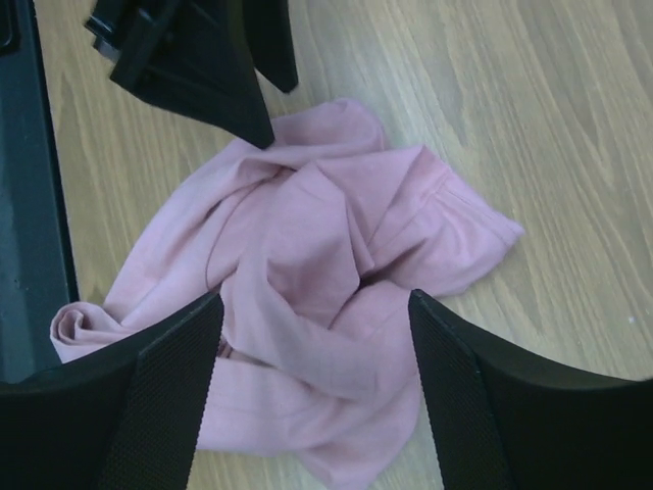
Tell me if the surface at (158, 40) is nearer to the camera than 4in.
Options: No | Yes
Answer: No
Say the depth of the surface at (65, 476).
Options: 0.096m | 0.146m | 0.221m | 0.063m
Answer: 0.063m
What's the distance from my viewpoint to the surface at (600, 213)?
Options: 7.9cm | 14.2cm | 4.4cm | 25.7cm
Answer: 25.7cm
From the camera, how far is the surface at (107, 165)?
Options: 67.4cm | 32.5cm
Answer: 32.5cm
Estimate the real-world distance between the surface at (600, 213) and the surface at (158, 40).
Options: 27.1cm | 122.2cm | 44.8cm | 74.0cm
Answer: 27.1cm
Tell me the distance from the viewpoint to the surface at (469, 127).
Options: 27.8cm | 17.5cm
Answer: 27.8cm
